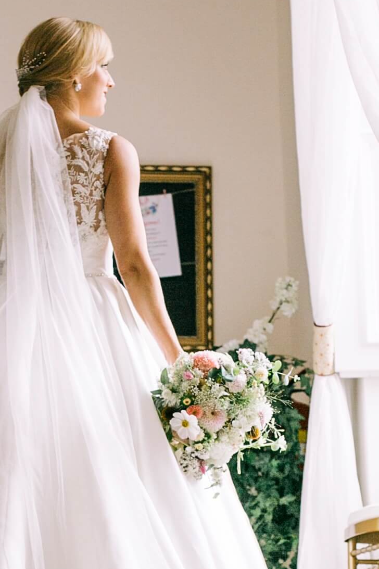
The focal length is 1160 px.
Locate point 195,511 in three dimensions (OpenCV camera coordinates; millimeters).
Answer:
(15, 507, 2563)

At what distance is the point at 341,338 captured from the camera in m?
4.29

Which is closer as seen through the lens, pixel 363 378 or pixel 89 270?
pixel 89 270

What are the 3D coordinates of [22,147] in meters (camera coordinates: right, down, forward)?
(-0.38, -0.31, 2.70)

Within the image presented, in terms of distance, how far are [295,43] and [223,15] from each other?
0.75 metres

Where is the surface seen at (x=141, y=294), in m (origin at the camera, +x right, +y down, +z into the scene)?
(-0.12, 0.03, 2.85)

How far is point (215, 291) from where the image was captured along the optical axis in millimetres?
4921

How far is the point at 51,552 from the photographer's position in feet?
7.61

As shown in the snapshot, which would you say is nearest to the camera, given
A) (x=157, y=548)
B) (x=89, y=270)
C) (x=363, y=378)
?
(x=157, y=548)

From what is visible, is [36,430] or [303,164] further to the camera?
[303,164]

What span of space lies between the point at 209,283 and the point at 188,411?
234cm

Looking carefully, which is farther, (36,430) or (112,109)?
(112,109)

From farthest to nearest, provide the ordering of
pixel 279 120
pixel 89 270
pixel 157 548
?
pixel 279 120 > pixel 89 270 > pixel 157 548

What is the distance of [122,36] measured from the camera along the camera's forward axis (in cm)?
510

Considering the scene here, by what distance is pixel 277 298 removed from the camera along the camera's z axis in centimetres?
485

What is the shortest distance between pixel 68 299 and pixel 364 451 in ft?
6.53

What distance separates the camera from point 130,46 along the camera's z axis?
5.10 meters

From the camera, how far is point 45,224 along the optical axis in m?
2.64

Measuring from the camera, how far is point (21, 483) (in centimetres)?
232

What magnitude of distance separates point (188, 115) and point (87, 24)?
2083 mm

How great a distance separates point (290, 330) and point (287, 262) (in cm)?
29

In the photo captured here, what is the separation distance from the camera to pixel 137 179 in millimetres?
2836

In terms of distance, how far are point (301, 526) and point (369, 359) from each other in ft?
2.13
